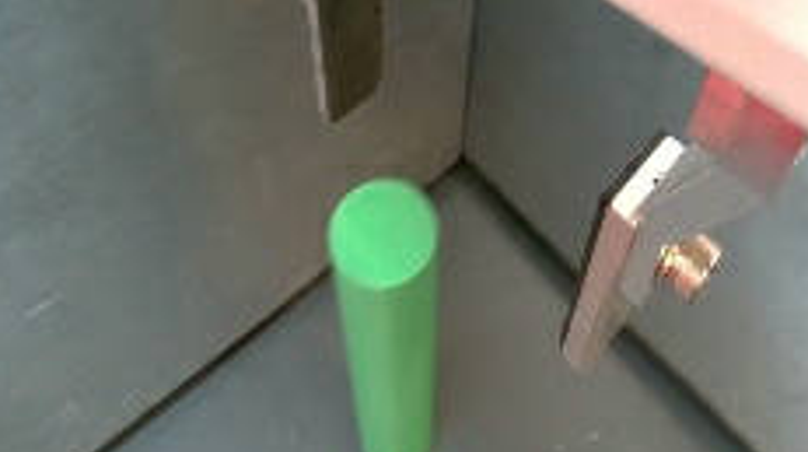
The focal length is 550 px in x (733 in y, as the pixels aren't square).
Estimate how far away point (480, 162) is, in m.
0.304
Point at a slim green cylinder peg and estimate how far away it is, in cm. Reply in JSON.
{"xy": [386, 236], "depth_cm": 16.3}
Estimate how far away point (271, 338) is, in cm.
26.7
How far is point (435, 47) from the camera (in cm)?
29.2
